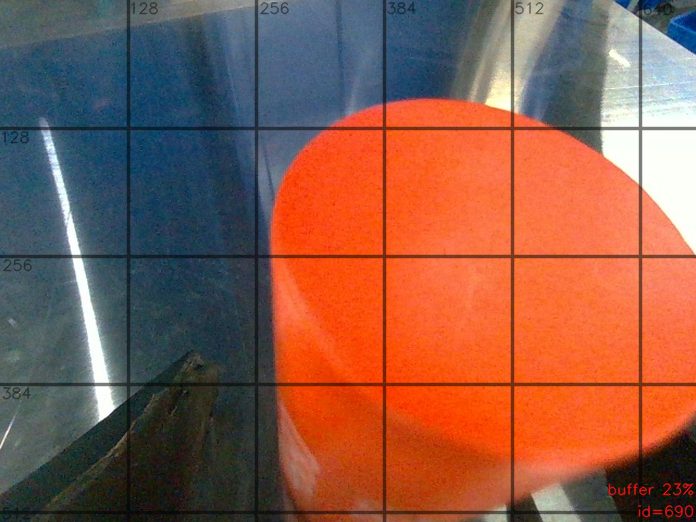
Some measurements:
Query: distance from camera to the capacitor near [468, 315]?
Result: around 0.05 m
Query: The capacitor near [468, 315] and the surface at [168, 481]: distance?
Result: around 0.06 m
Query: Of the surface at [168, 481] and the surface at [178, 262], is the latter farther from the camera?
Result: yes
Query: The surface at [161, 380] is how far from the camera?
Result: around 0.08 m
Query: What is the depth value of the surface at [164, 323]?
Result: around 0.14 m
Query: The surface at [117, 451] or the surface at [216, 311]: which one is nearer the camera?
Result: the surface at [117, 451]
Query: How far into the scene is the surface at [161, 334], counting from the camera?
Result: around 0.14 m
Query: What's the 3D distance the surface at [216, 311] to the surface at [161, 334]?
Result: around 0.02 m
